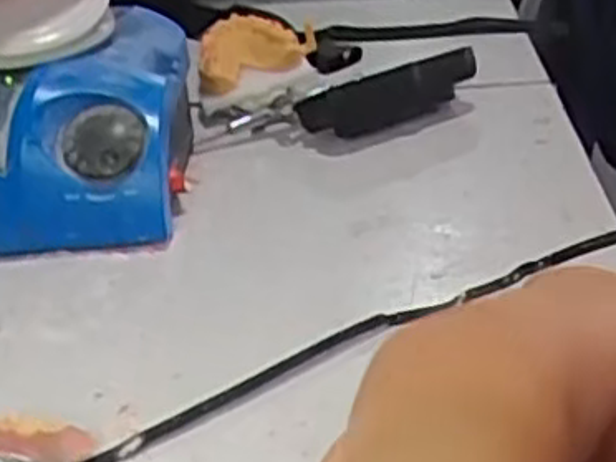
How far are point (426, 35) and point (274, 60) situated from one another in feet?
0.61

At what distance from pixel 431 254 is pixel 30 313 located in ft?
0.61

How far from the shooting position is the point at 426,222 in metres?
0.49

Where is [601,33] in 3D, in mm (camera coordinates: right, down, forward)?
(270, -181, 876)

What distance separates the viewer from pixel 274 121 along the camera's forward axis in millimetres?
619

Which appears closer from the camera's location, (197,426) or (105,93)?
(197,426)

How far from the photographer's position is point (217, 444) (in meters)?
0.35

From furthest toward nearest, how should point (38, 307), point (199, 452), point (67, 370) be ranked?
point (38, 307) → point (67, 370) → point (199, 452)

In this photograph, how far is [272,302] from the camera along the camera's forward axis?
0.45 m

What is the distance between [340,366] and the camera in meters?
0.38

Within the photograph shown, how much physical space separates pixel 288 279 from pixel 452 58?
0.22m

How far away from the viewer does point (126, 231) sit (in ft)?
1.62

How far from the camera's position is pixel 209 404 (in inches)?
14.33

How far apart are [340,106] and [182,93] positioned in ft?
0.32

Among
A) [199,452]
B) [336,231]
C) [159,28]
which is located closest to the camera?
[199,452]

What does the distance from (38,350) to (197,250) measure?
4.05 inches

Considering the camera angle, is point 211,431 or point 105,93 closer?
point 211,431

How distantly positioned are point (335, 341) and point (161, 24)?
27.6 centimetres

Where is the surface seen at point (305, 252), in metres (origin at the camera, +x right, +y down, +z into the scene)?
(-0.001, 0.011, 0.477)

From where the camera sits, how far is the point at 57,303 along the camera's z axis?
1.483 feet

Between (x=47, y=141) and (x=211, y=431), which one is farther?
(x=47, y=141)

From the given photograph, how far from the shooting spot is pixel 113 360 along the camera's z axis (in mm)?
406

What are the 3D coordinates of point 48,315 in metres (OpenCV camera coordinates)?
(-0.117, 0.038, 0.443)
